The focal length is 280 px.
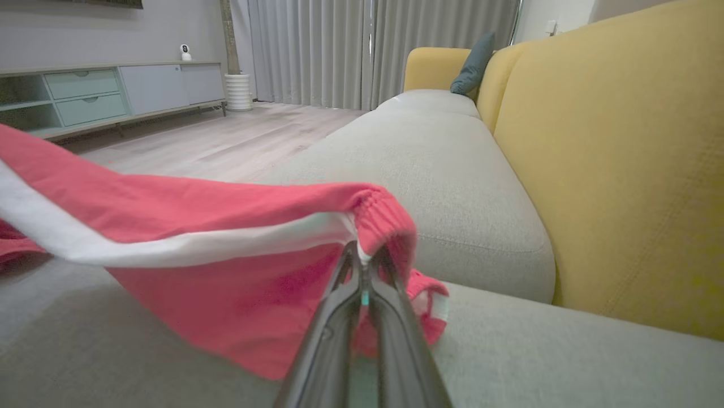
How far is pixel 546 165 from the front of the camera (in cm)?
56.7

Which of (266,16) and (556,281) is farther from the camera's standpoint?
(266,16)

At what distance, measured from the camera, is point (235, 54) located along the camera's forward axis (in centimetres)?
297.4

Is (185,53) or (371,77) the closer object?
(185,53)

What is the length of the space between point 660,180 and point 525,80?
2.512ft

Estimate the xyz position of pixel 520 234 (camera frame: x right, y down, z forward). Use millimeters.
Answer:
(239, 12, 422)

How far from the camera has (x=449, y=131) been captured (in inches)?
35.37

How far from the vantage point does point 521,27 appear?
2.43m

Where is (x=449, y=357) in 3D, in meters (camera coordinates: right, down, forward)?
(0.060, 0.090, 0.192)

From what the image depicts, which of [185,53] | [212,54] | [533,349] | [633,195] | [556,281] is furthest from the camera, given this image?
[212,54]

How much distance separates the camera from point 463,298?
0.845 feet

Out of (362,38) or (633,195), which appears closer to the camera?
(633,195)

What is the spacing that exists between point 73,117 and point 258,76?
248.2 centimetres

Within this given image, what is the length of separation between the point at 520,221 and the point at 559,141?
218 mm

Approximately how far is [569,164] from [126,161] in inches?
82.80

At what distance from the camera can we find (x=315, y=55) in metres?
3.37

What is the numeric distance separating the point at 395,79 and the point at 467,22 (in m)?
0.91

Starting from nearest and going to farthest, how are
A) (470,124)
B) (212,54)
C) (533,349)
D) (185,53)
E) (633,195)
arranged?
(533,349)
(633,195)
(470,124)
(185,53)
(212,54)

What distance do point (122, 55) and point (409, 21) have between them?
2.70 meters

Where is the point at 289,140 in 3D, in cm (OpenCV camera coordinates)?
(-55.7, -65.7, 211.6)

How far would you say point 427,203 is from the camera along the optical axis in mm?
458

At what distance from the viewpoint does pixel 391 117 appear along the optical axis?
108.2 centimetres

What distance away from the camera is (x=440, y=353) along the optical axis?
194mm
